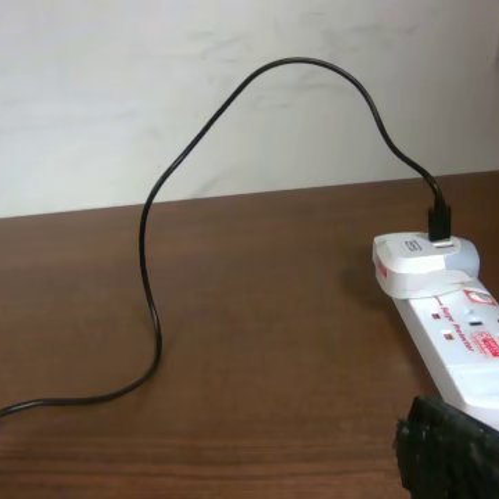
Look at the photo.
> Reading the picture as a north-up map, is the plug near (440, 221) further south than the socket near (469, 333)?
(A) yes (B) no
(B)
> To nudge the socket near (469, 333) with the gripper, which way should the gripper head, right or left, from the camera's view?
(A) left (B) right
(B)
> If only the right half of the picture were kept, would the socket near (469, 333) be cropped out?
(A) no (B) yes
(A)
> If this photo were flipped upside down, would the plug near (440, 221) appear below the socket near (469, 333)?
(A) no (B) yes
(B)
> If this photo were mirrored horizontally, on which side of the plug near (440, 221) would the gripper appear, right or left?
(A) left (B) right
(B)
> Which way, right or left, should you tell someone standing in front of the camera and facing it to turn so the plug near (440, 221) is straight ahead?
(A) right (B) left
(B)
